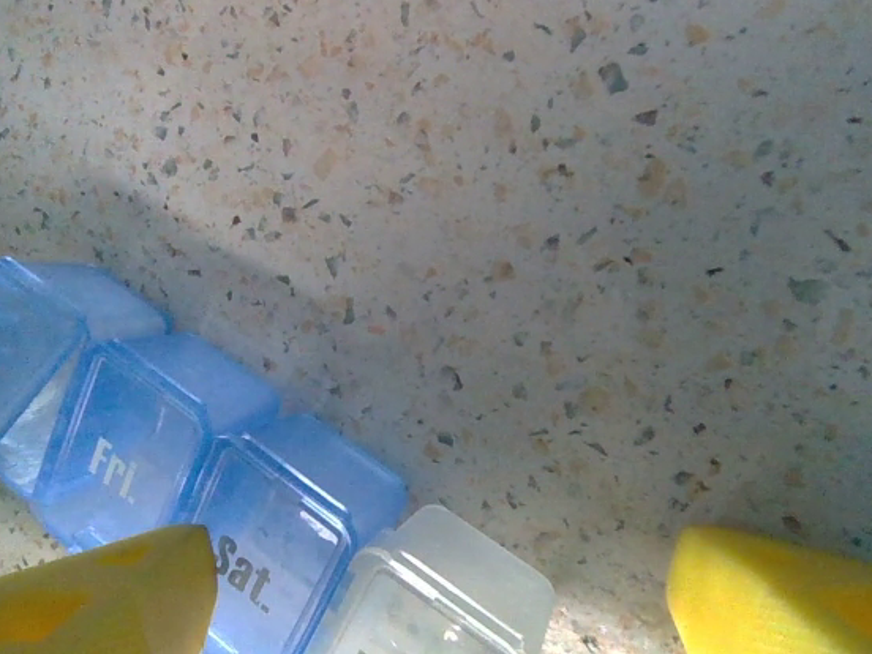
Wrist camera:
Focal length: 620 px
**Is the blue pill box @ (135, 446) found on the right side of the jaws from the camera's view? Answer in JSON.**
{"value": false}

